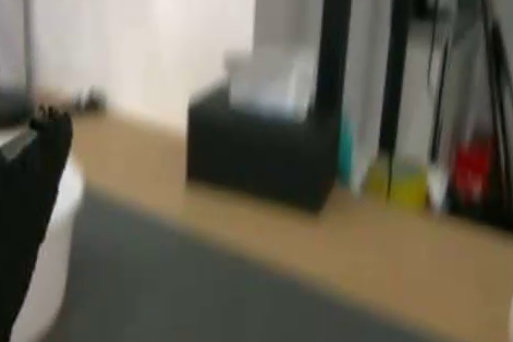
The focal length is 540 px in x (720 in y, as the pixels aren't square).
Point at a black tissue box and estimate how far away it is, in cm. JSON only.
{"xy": [252, 153], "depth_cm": 75.0}
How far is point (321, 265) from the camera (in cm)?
63.1
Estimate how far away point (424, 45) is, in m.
2.146
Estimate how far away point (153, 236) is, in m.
0.654
